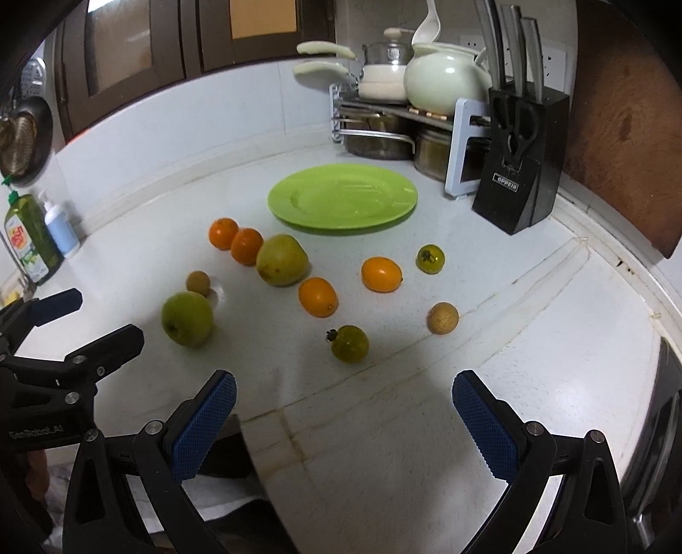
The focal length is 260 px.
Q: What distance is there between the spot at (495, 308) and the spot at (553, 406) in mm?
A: 115 mm
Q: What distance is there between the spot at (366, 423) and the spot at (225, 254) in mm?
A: 255 mm
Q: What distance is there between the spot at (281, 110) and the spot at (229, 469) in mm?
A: 685 mm
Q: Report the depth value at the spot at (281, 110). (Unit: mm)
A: 514 mm
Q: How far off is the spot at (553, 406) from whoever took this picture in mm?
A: 157 mm
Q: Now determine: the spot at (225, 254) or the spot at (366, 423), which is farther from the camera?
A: The spot at (225, 254)
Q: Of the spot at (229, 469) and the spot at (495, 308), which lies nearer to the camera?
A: The spot at (229, 469)
